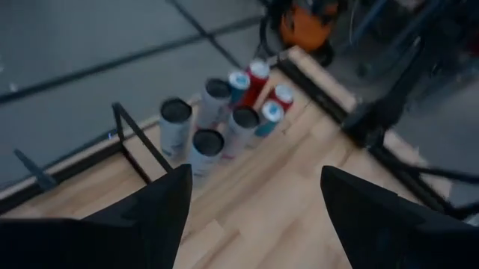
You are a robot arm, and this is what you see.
Is the gripper's aim off the white can @ column 217, row 93 by no more than 30 mm? Return JSON.
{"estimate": false}
Going 480 mm along the direction the fingers point: short of the white can @ column 217, row 93 still? Return JSON.
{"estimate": false}
